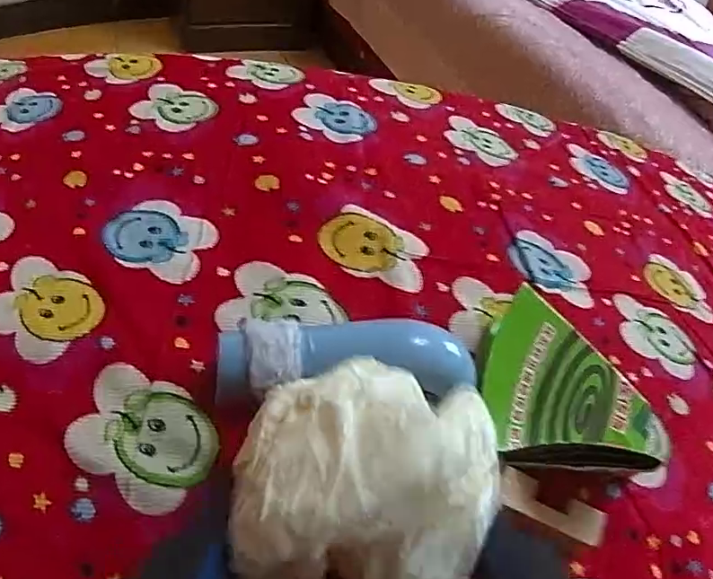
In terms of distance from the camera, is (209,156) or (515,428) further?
(209,156)

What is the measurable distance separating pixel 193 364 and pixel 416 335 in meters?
0.060

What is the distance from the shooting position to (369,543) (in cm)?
8.8

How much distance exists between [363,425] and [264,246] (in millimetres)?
99

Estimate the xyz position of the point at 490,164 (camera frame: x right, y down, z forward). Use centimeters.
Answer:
(6.3, -6.0, 25.2)

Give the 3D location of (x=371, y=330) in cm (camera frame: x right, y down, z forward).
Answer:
(0.4, 1.0, 13.8)

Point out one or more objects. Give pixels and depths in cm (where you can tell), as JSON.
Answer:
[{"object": "green mosquito-coil box", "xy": [556, 381], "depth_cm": 15.6}, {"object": "crumpled white tissue wad", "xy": [368, 473], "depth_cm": 9.0}, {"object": "red smiley-flower blanket", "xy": [8, 204], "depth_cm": 17.1}, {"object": "light-blue plastic tube", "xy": [340, 353]}]

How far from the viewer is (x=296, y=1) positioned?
1488mm

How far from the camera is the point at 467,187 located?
233 millimetres

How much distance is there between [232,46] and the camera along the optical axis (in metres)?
1.526

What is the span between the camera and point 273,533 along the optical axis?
87 mm

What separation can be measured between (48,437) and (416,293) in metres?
0.120

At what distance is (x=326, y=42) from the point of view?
5.091ft

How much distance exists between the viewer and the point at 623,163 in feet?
0.974

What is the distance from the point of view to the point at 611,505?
14.0 cm

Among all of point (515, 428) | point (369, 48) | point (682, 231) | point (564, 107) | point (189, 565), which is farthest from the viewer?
point (369, 48)

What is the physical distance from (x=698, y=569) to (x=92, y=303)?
0.656 ft

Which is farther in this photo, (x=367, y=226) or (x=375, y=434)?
(x=367, y=226)
